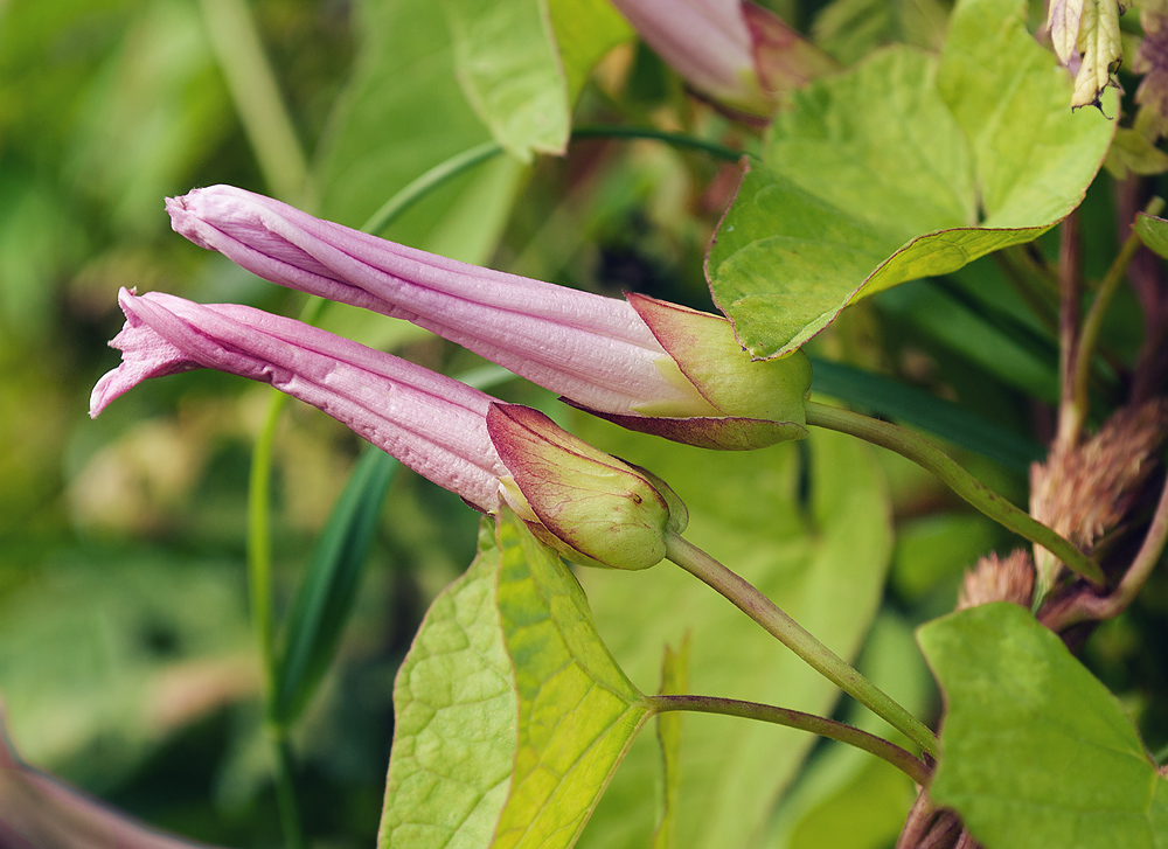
Depth estimate for the flower tube at <522, 321>, please.
The flower tube at <522, 321> sits 10.1 cm from the camera.

Need to know the nearer one: the surface at <280, 224> or the green leaf at <331, 586>.
Between the surface at <280, 224> and the green leaf at <331, 586>, the one that comes first in depth is the surface at <280, 224>.

At what distance from the camera does the surface at <987, 78> appear?
From the viewpoint of this photo, the surface at <987, 78> is 11.7 cm away.

Tell me how far into the scene the vine stem at <954, 481> sits, measured from the camera.
In this image, the depth of the vine stem at <954, 481> is roughly 10.0 cm.

what depth is the surface at <729, 50> at
The z-distance from the camera to the surface at <729, 50> is 13.5 cm.

Estimate the distance from the camera to the brown dried flower cluster at <999, 580>.
Seen from the camera, the brown dried flower cluster at <999, 580> lies at a depth of 10.9 cm.

How much distance lies between the flower tube at <522, 321> and the green leaf at <331, 586>, point to point?
The real-world distance between the flower tube at <522, 321> and the green leaf at <331, 586> is approximately 6.3 cm.

Depth to the surface at <1007, 712>, please.
The surface at <1007, 712> has a depth from the camera of 8.8 cm.

